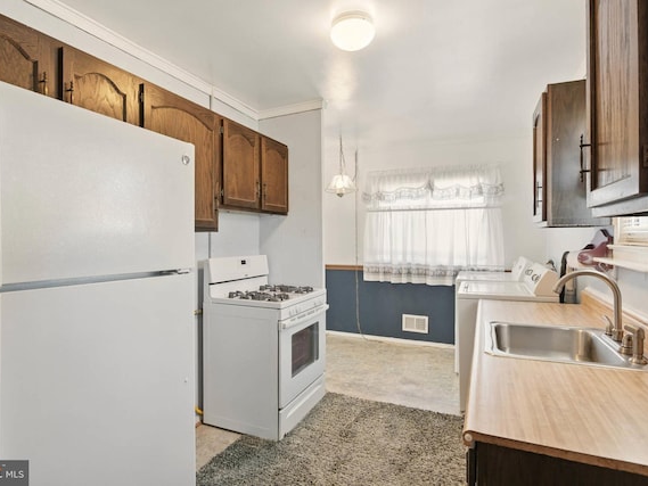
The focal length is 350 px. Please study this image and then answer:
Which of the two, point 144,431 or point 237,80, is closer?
point 144,431

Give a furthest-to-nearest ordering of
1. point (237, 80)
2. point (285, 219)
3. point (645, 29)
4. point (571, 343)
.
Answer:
point (285, 219) → point (237, 80) → point (571, 343) → point (645, 29)

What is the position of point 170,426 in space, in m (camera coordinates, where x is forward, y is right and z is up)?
(1.31, -0.59, -0.70)

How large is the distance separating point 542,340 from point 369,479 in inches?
44.7

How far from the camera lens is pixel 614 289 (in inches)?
53.5

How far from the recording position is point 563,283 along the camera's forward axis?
56.1 inches

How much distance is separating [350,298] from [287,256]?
1.83m

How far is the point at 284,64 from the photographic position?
2251 millimetres

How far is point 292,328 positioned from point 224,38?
1.79 m

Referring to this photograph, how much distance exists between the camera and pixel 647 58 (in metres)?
0.71

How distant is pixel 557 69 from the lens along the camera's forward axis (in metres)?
2.40

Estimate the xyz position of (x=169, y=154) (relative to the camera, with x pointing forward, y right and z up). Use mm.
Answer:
(1352, -613, 351)

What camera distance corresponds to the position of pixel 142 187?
1228mm

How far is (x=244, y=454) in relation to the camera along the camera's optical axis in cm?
205

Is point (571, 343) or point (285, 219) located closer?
point (571, 343)

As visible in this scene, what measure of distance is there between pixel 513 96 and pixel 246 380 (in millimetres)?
2970

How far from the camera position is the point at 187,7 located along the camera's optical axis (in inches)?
66.0

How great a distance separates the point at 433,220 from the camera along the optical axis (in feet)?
13.6

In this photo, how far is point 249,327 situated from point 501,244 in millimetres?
2983

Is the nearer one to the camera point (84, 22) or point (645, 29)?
point (645, 29)

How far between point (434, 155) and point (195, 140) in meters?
3.02

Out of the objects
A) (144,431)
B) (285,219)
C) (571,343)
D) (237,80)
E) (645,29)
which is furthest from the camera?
(285,219)

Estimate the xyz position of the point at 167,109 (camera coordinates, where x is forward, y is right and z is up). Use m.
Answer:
(1.89, -0.86, 0.74)
